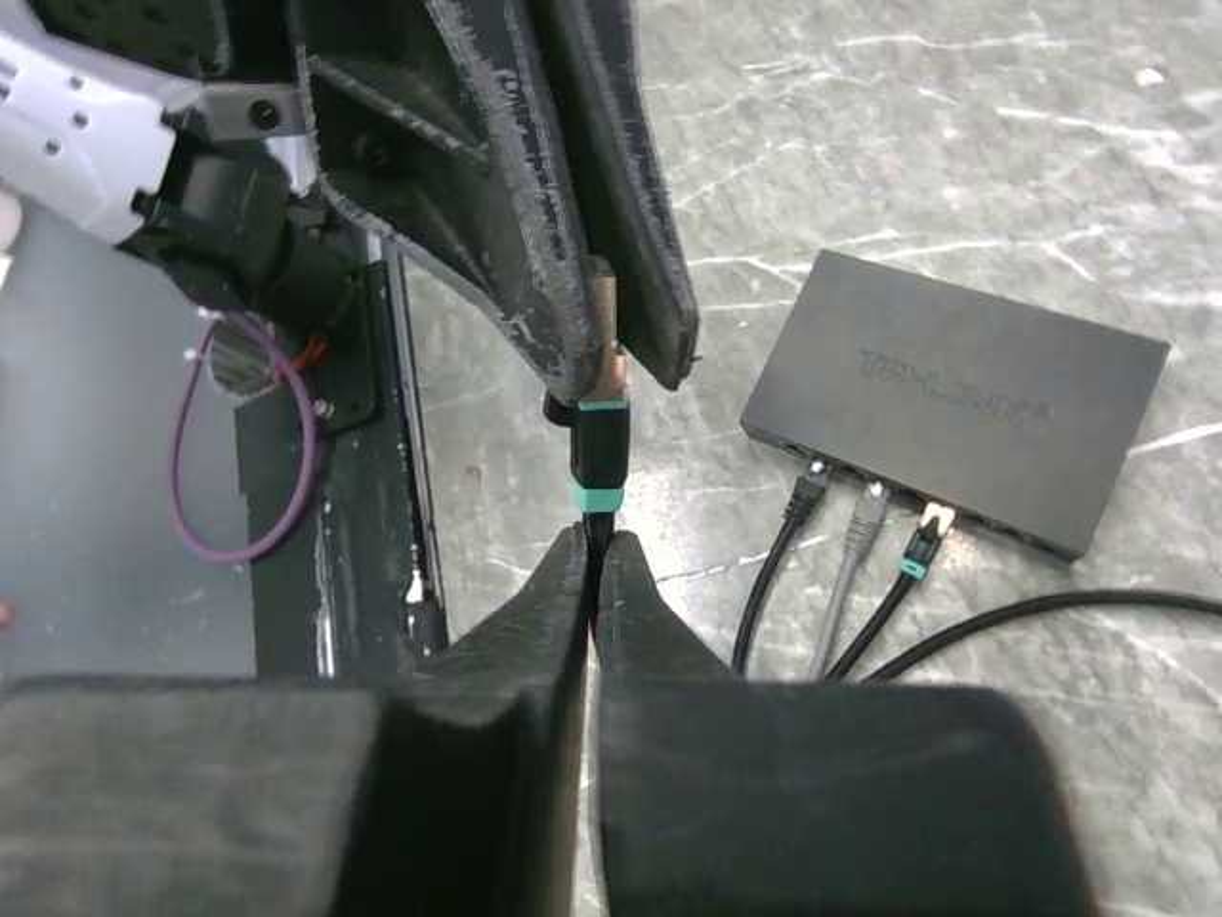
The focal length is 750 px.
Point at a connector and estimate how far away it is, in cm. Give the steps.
Location: (940, 516)
Opposite edges: (909, 575), (943, 507)
Apparent size = sqrt((943 - 909)**2 + (575 - 507)**2) = 76 px
True size ~ 3.4 cm
Distance = focal length * true size / apparent size = 750 * 3.4 / 76 = 33.6 cm
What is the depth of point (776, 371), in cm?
37.0
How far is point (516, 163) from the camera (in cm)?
10.9
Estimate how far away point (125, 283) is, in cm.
59.6
